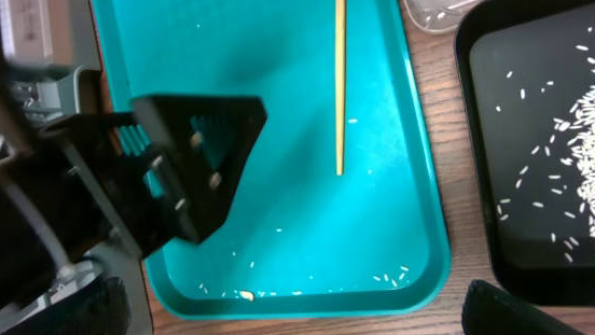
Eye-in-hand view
Along the viewing direction, how far away is the spot at (409,311) in inches?
Answer: 10
Does the spot at (40,231) sit beyond the 3 in mark from the camera?
Answer: yes
Which object lies further away from the lens, the spot at (424,250) or the spot at (175,166)?
Answer: spot at (424,250)
How far is the spot at (424,250) located from the spot at (284,236) in inches?
Answer: 5
What's the length of the vector from the spot at (40,231) to the spot at (278,275) in inches?
Answer: 8
The spot at (281,315) to the spot at (175,166), how far in inches?
Answer: 8
Depth of the spot at (284,236) from the viewer in inches?
Answer: 12
